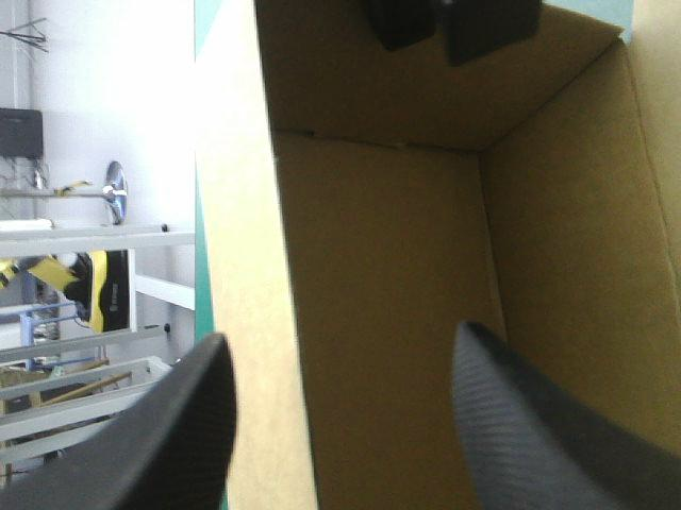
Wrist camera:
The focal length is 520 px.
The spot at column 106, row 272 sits 3.2 meters from the camera.
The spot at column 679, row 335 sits 0.2 meters from the camera.
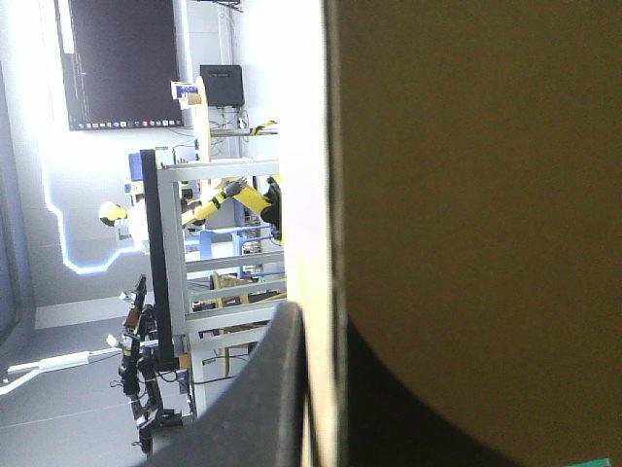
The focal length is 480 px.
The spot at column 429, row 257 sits 0.1 meters from the camera.
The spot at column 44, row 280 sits 4.6 meters from the camera.
